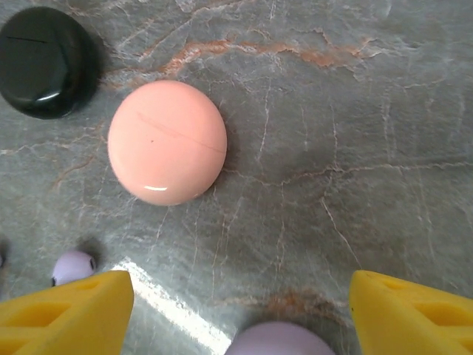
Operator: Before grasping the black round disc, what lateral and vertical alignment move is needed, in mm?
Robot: left by 82; up by 62
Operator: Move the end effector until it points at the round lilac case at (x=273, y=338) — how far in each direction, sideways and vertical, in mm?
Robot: right by 12; down by 26
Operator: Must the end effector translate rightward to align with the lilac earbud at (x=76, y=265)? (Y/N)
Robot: N
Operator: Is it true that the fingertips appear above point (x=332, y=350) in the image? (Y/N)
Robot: Y
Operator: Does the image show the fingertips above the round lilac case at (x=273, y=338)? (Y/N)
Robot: Y
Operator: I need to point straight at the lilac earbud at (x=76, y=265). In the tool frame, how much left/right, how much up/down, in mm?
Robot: left by 74; down by 21
